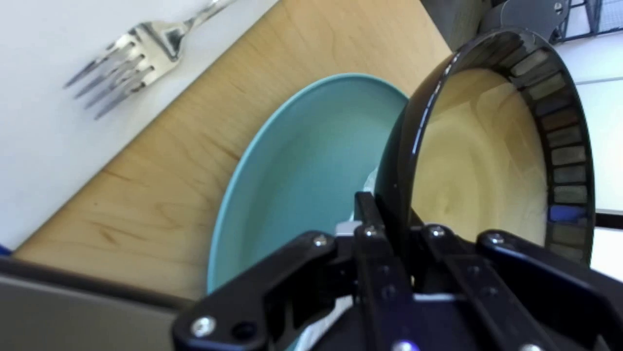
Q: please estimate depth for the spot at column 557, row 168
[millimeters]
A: Its depth is about 231 millimeters.
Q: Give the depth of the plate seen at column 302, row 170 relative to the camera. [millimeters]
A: Estimated at 255 millimeters.
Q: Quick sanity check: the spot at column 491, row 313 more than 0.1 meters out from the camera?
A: no
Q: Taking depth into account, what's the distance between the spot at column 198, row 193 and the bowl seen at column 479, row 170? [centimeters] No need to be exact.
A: It's about 17 centimeters.
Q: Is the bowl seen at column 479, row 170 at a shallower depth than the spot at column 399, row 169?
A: no
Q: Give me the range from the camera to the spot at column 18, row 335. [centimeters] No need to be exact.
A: Looks like 12 centimeters.
